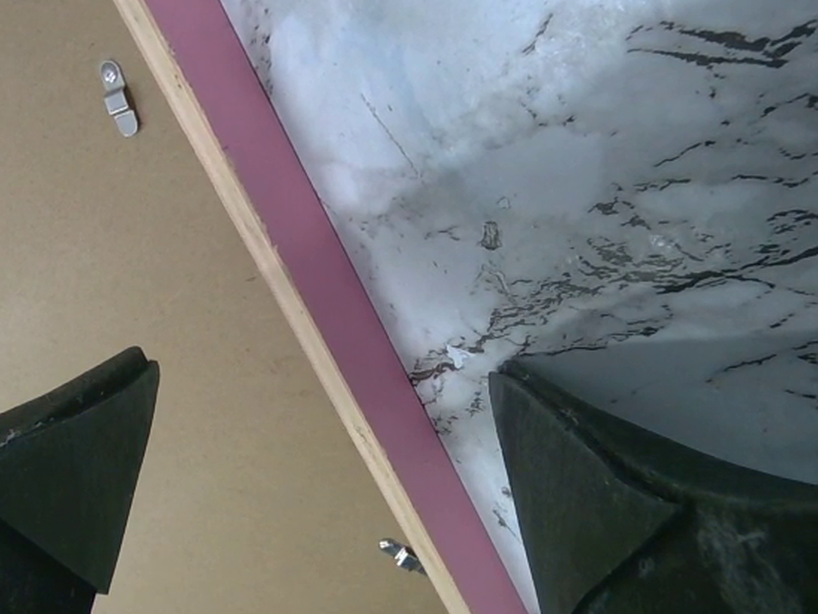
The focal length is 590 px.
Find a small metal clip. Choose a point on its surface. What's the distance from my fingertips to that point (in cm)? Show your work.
Where the fingertips would meet: at (323, 374), depth ~ 14.9 cm
Small metal clip: at (118, 103), depth ~ 19.7 cm
Forward = object depth - fingertip depth = 19.7 - 14.9 = 4.8 cm
Right of the fingertips ~ -7.1 cm
Down from the fingertips ~ -8.5 cm
Total distance = sqrt(forward**2 + right**2 + down**2) = sqrt(4.8**2 + (-7.1)**2 + (-8.5)**2) = 12.1 cm
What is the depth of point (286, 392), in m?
0.222
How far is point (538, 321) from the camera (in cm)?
13.3
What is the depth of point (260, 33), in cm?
15.1
